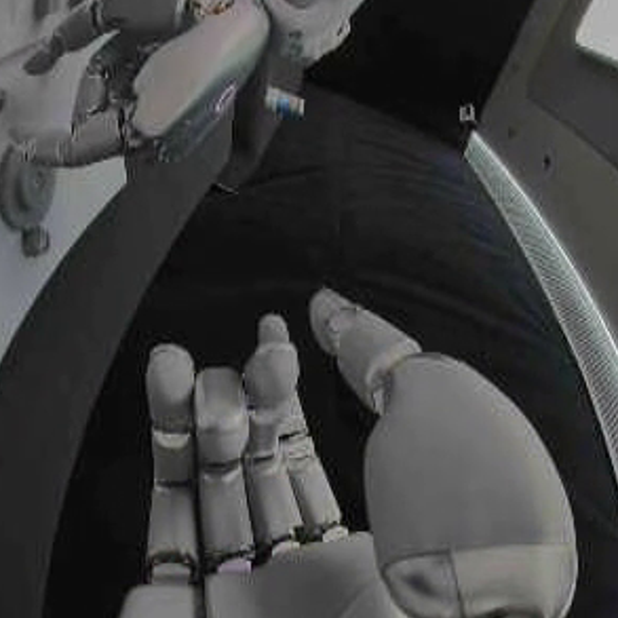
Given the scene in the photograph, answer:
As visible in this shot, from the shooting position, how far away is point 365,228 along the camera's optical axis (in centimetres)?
118.9

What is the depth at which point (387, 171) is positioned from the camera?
1.632 m

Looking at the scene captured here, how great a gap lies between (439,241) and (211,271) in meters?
1.044

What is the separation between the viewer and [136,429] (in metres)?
0.564

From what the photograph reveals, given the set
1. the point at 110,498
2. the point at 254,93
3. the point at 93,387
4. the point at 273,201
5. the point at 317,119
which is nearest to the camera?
the point at 93,387

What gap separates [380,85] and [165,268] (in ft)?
8.425

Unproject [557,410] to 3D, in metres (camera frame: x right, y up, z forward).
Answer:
(1.017, -0.295, 0.840)

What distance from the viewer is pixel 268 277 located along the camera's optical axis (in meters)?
0.907

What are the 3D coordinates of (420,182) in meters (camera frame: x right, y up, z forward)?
(0.693, 0.675, 1.699)

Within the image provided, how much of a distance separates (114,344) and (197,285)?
1.616 ft

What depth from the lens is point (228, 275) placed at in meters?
0.880

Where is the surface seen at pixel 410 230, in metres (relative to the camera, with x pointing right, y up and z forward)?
(0.465, 0.305, 1.275)

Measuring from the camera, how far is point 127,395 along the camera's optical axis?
1.983 ft

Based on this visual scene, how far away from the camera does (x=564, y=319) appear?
121.8 cm

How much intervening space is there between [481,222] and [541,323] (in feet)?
2.324

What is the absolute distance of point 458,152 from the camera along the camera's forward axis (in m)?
2.567

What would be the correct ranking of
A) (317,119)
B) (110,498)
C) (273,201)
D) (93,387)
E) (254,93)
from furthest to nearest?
(317,119) > (273,201) > (254,93) > (110,498) > (93,387)

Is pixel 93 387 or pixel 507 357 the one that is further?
pixel 507 357

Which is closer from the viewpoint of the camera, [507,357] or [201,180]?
[201,180]

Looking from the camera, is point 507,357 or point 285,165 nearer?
point 507,357

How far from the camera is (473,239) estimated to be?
1442 mm

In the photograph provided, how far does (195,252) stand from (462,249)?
1.232 meters

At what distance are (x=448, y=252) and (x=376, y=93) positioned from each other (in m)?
1.958
